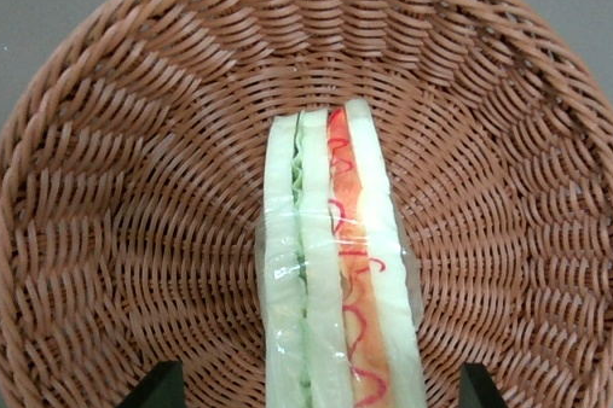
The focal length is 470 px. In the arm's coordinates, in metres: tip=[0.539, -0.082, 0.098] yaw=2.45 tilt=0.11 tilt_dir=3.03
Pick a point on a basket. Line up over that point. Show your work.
Basket: pixel (119, 213)
Spot straight below the gripper: (325, 372)
Error right in the picture ≈ -0.102 m
Error up in the picture ≈ 0.051 m
Picture right, in the arm's axes = (cos(yaw), sin(yaw)) = (cos(2.45), sin(2.45)) = (-0.770, 0.638)
Picture up, in the arm's axes = (-sin(yaw), cos(yaw)) = (-0.638, -0.770)
Move = error right × picture right + error up × picture up = -0.102 × (-0.770, 0.638) + 0.051 × (-0.638, -0.770) = (0.046, -0.104) m
Goal = tip + move = (0.539, -0.082) + (0.046, -0.104) = (0.585, -0.186) m
Distance to move = √(0.046² + (-0.104)²) = 0.114 m
Lined up before moving (within 0.02 m)? 0.114 ≥ 0.02, so no
